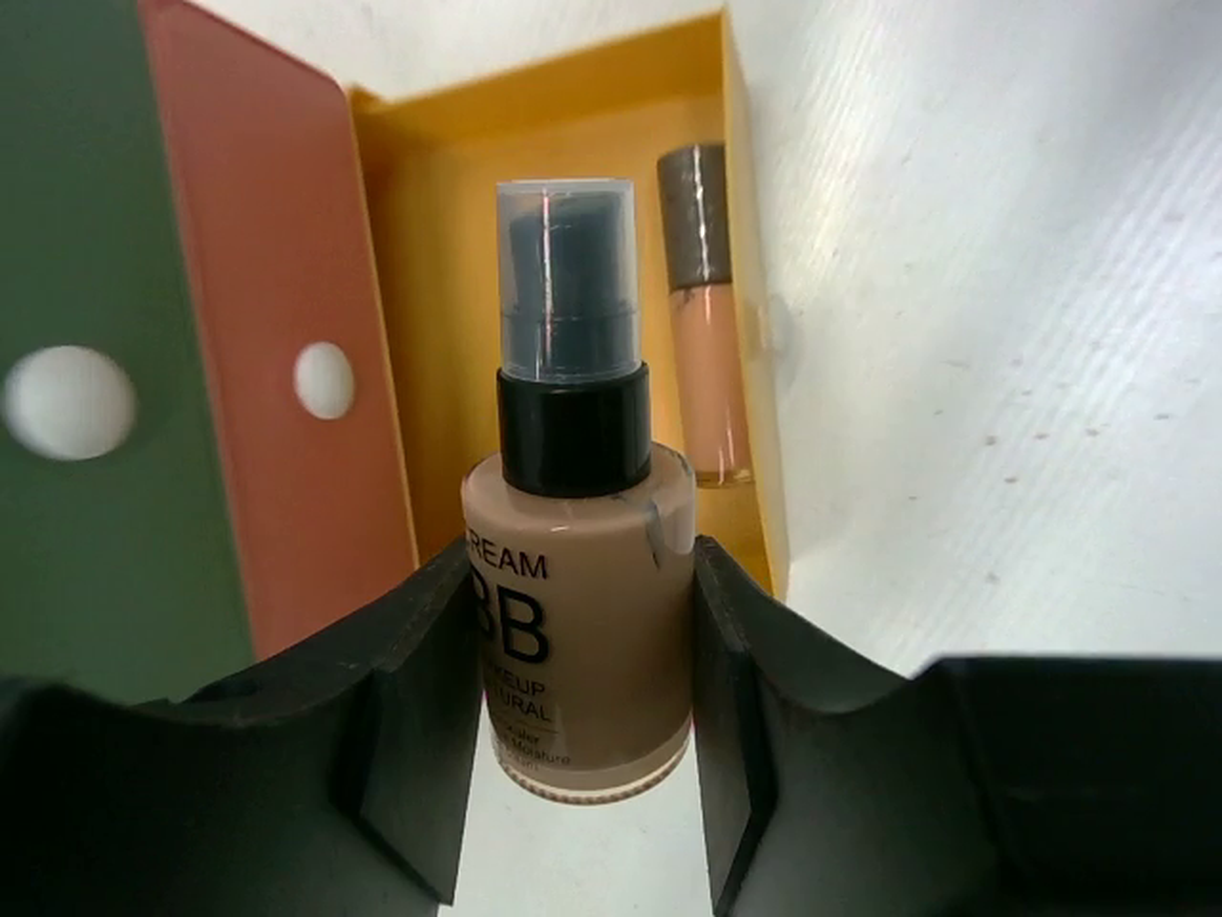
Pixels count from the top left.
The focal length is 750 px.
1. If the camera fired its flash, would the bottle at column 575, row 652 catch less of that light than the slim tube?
No
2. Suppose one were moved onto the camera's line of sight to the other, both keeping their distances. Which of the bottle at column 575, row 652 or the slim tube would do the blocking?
The bottle
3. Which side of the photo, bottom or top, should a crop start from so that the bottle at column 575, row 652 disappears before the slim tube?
Bottom
